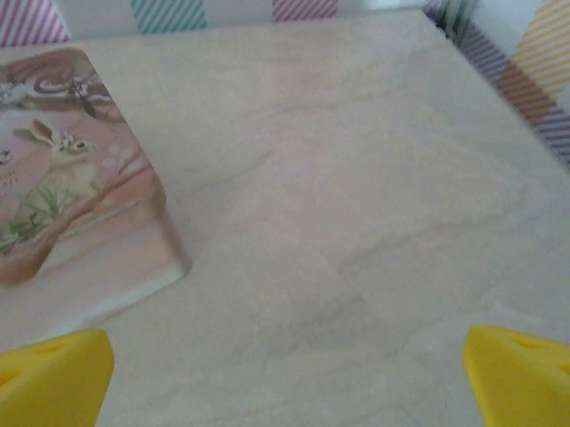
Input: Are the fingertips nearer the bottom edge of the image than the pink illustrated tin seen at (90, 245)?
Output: yes
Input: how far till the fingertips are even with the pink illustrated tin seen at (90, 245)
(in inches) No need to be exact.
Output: 3
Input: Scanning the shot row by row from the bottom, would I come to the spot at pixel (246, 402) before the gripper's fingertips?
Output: yes
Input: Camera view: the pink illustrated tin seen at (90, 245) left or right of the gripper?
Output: left
